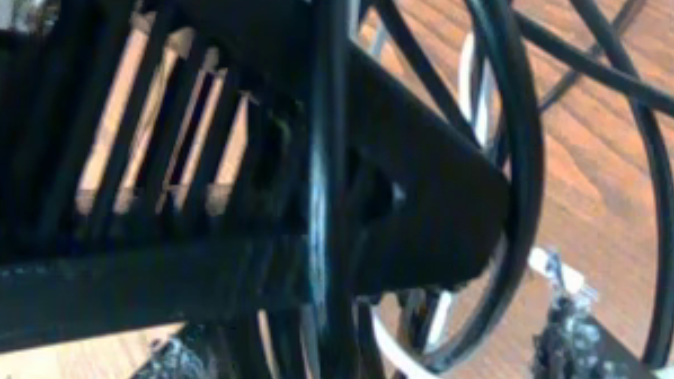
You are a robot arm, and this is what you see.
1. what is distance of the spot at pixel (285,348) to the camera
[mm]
98 millimeters
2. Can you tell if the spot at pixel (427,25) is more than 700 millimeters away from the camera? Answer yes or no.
no
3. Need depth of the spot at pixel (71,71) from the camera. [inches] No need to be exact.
3 inches
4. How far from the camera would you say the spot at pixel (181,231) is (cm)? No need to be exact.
8 centimeters
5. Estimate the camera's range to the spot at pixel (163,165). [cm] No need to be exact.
8 centimeters
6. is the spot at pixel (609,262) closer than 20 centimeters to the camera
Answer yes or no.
no
